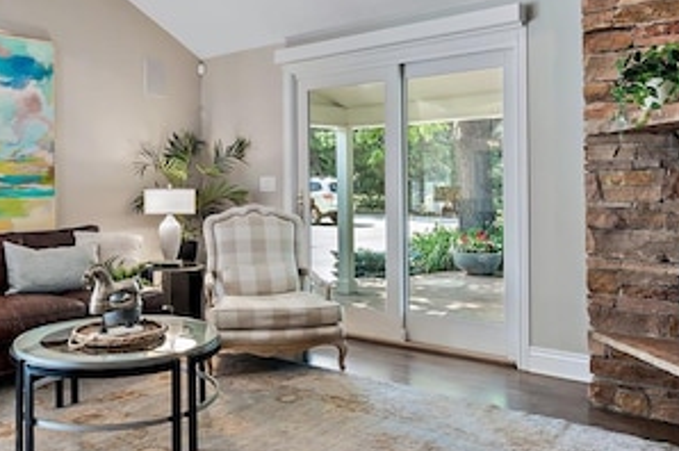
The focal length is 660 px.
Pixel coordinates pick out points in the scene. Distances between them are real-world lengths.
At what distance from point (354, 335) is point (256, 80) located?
7.84ft

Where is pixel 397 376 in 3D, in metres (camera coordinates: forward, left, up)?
(4.28, -0.34, -0.94)

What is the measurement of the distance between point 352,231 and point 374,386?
1.70m

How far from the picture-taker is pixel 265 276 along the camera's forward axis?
4682 millimetres

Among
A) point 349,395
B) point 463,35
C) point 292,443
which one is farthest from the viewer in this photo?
point 463,35

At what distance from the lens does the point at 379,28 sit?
5.05 meters

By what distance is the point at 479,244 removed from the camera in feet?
15.8

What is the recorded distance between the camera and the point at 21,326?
371 cm

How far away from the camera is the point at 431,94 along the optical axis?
4960 mm

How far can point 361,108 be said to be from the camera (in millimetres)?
5309

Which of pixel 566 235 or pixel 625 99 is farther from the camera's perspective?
pixel 566 235

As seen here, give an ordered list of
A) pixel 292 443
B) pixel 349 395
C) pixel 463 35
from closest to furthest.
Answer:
pixel 292 443
pixel 349 395
pixel 463 35

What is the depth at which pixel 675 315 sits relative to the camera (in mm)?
3504

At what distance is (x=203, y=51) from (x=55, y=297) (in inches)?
116

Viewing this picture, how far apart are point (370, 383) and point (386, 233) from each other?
146 centimetres

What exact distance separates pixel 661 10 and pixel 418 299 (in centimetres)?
258

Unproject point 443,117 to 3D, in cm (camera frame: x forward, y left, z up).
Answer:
(492, -74, 80)

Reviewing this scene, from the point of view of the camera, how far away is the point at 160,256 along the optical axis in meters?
5.91

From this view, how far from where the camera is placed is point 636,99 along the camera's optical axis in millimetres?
3242

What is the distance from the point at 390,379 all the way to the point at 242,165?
8.61ft

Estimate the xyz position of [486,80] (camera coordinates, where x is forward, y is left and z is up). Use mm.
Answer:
(4673, -1000, 1013)

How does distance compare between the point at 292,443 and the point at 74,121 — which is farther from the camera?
the point at 74,121

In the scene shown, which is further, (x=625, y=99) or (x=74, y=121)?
(x=74, y=121)
